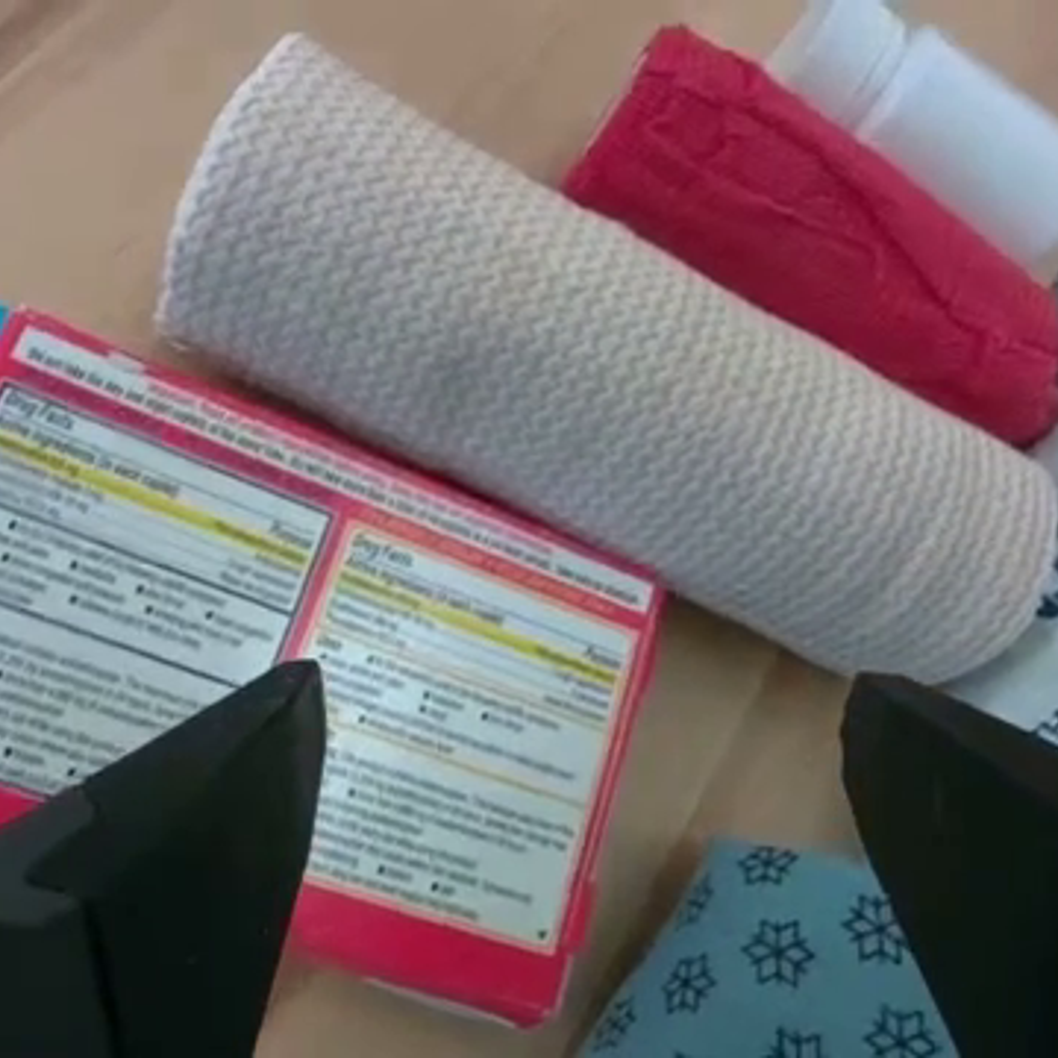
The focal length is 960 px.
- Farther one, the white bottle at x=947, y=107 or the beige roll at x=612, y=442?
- The white bottle
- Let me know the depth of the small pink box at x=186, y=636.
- 5.6 in
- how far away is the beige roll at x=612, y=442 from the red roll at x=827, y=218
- 3.1 in
